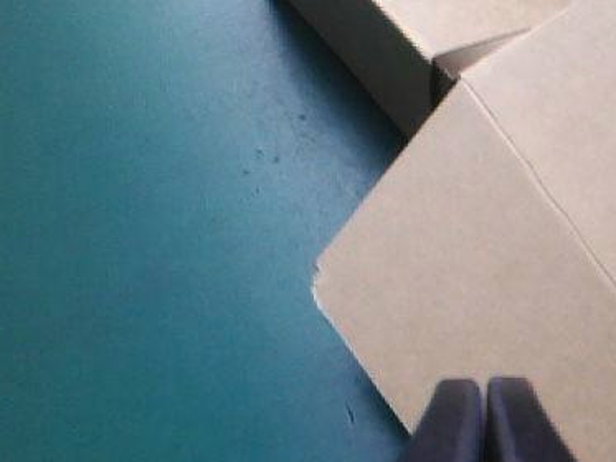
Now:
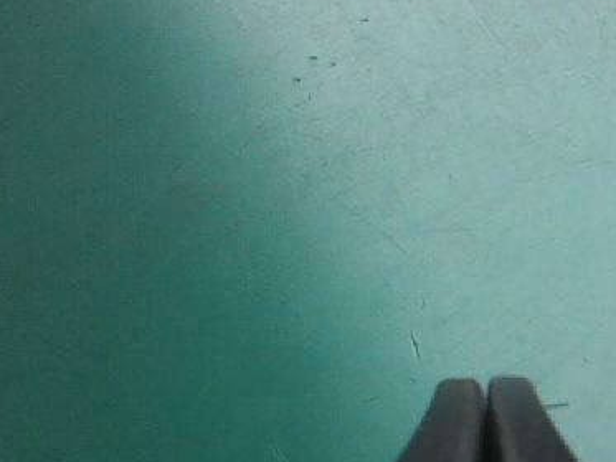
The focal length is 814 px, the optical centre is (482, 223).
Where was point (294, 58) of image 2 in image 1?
[242, 151]
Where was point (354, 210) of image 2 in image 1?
[299, 297]
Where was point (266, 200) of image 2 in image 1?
[226, 286]
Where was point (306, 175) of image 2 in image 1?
[258, 264]
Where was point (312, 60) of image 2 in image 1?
[258, 153]
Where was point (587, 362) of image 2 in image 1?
hidden
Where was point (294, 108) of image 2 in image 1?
[245, 200]
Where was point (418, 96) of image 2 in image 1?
[349, 193]
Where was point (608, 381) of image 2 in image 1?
hidden
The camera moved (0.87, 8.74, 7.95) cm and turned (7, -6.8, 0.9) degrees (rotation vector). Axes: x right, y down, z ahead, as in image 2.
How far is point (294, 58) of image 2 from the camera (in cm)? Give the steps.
Match in image 1: (242, 151)
Lens distortion: small
With the camera's turn undone = (242, 151) rotated by (-7, 6.8, -0.9) degrees = (344, 254)
Shift in y = 254 - 58 = 196 px
Pixels from centre = 254 - 223 = 31 px
Depth = (focal length * move down - pixels from centre * move ahead) / shift = (814 * 8.74 - 31 * 7.95) / 196 = (7114.36 - 246.45) / 196 = 6867.91 / 196 = 35.0 cm
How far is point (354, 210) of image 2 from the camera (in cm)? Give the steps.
Match in image 1: (299, 297)
Lens distortion: small
With the camera's turn undone = (299, 297) rotated by (-7, 6.8, -0.9) degrees = (398, 399)
Shift in y = 399 - 210 = 189 px
Pixels from centre = 399 - 223 = 176 px
Depth = (focal length * move down - pixels from centre * move ahead) / shift = (814 * 8.74 - 176 * 7.95) / 189 = (7114.36 - 1399.2) / 189 = 5715.16 / 189 = 30.2 cm
